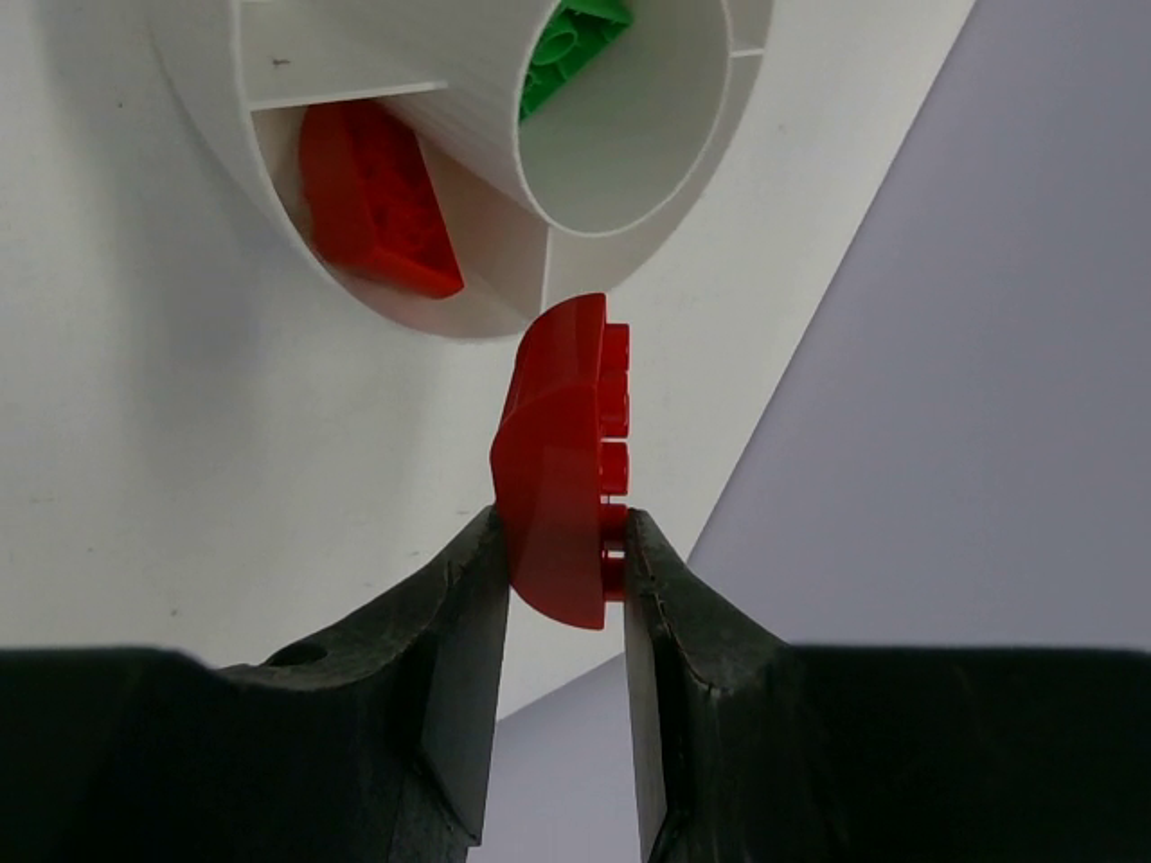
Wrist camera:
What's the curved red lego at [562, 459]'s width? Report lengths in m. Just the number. 0.026
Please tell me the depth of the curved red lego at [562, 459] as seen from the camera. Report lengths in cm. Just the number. 12.3
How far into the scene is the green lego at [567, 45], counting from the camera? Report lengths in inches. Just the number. 7.0
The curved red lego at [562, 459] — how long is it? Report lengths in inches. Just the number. 2.5
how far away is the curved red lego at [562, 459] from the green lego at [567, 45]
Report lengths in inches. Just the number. 4.6
